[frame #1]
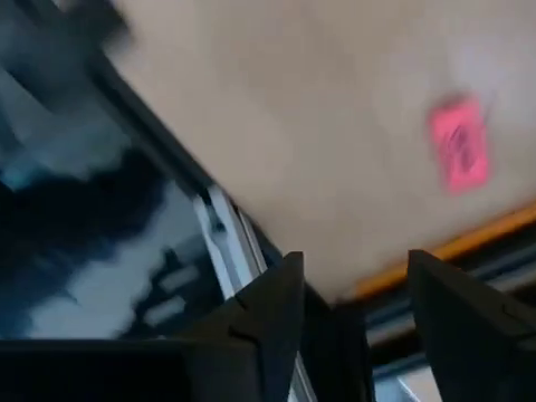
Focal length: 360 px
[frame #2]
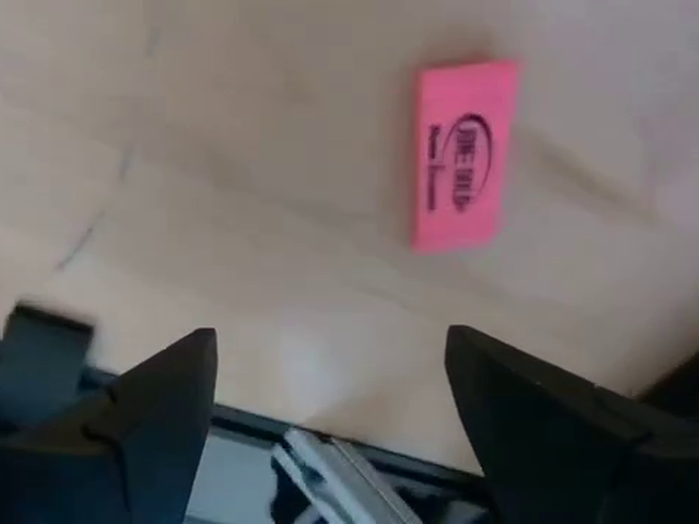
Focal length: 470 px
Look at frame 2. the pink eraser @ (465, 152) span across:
23 mm
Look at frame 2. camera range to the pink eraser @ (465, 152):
115 mm
